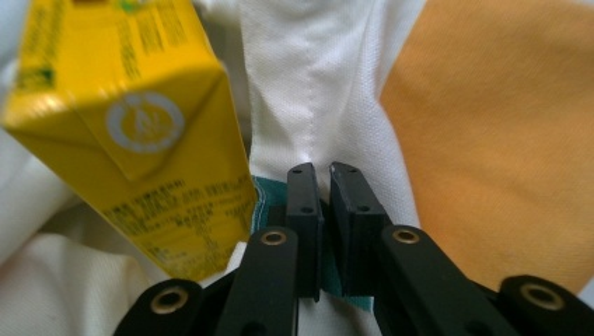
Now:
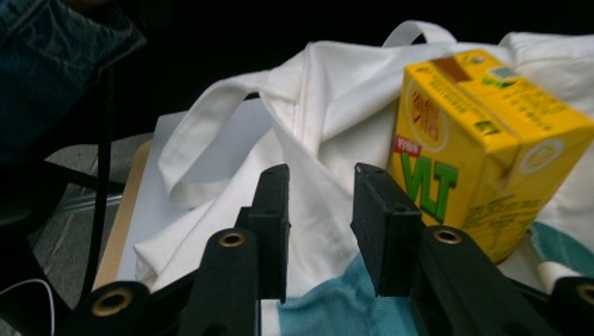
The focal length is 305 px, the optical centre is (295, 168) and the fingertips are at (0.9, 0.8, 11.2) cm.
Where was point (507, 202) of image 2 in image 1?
[178, 191]
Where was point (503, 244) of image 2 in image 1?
[227, 240]
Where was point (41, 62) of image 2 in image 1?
out of view
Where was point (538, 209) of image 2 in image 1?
[239, 194]
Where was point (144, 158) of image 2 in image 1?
out of view
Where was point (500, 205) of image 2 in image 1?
[169, 197]
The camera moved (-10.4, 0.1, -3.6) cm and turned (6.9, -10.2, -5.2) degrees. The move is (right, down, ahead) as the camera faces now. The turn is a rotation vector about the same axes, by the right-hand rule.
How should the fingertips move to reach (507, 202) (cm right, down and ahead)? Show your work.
In image 1: (178, 191)
Lens distortion: small
With the camera's turn undone = (178, 191) rotated by (-6.9, 10.2, 5.2) degrees = (233, 218)
Parallax in x = 233 - 507 = -274 px
Pixels from centre = 233 - 295 = -62 px
Depth = (focal length * move right - pixels from centre * move ahead) / parallax = (305 * (-10.4) - (-62) * (-3.6)) / (-274) = (-3172 - 223.2) / (-274) = -3395.2 / (-274) = 12.4 cm
Right of the camera = (x - centre x) * depth / focal length = (507 - 295) * 12.4 / 305 = 8.6 cm
Down from the camera = (y - centre y) * depth / focal length = (202 - 168) * 12.4 / 305 = 1.4 cm
From the fingertips = (right, down, depth) - fingertips = (8.6, 1.4, 12.4) - (0.9, 0.8, 11.2) = (7.7, 0.6, 1.2) cm
Would closing now pinch that exact spot? no
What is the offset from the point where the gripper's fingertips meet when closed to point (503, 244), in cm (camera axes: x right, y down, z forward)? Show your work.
In image 1: (227, 240)
Lens distortion: small
With the camera's turn undone = (227, 240) rotated by (-6.9, 10.2, 5.2) degrees = (273, 274)
Parallax in x = 273 - 503 = -230 px
Pixels from centre = 273 - 295 = -22 px
Depth = (focal length * move right - pixels from centre * move ahead) / parallax = (305 * (-10.4) - (-22) * (-3.6)) / (-230) = (-3172 - 79.2) / (-230) = -3251.2 / (-230) = 14.1 cm
Right of the camera = (x - centre x) * depth / focal length = (503 - 295) * 14.1 / 305 = 9.6 cm
Down from the camera = (y - centre y) * depth / focal length = (244 - 168) * 14.1 / 305 = 3.5 cm
From the fingertips = (right, down, depth) - fingertips = (9.6, 3.5, 14.1) - (0.9, 0.8, 11.2) = (8.7, 2.7, 2.9) cm
Would closing now pinch that exact spot? no
